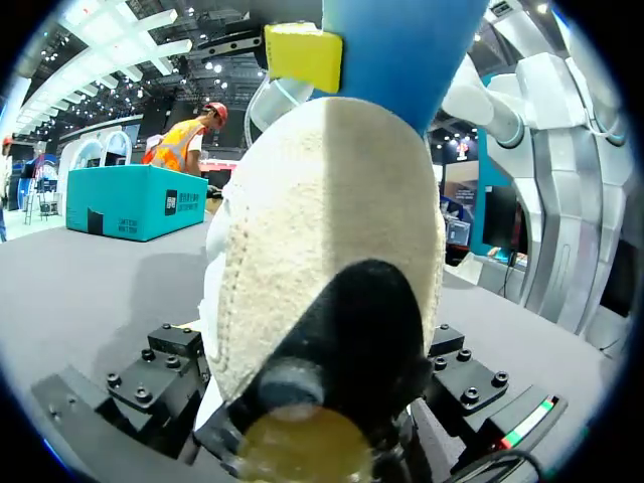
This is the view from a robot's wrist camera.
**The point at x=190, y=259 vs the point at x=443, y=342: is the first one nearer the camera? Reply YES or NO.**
NO.

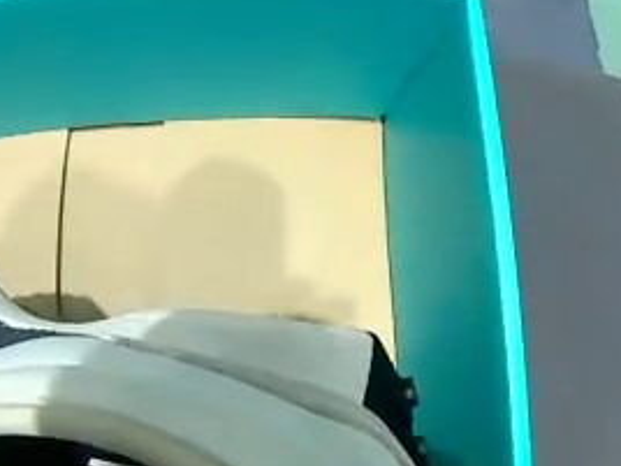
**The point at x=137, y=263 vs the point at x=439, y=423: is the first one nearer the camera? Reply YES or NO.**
NO.

